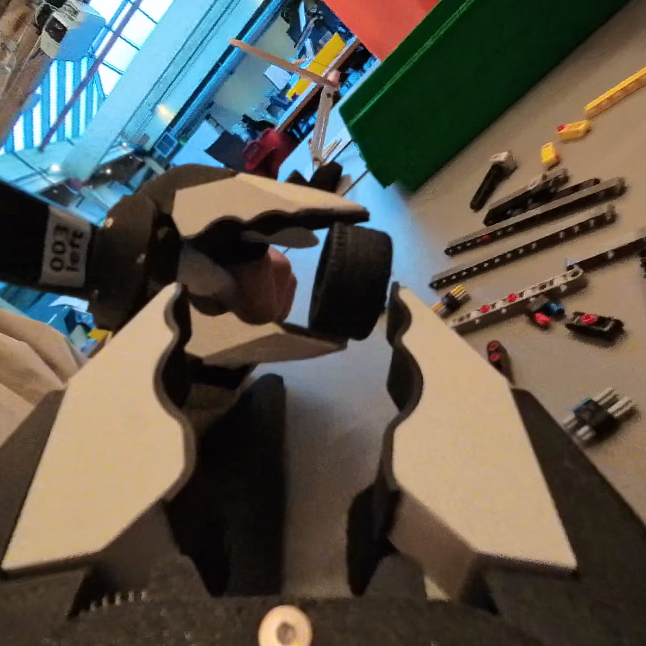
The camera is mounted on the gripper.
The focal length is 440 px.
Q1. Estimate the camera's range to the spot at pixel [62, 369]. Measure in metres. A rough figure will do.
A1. Maybe 0.44 m.

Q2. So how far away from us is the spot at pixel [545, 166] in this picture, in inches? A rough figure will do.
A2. 13 in or so.

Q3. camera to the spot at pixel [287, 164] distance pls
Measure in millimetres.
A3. Roughly 1673 mm.

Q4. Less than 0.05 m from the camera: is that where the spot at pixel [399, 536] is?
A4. No.

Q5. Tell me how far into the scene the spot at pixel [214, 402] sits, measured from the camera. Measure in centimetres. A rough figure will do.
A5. Approximately 35 cm.

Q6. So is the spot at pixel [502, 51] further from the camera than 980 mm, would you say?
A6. No.

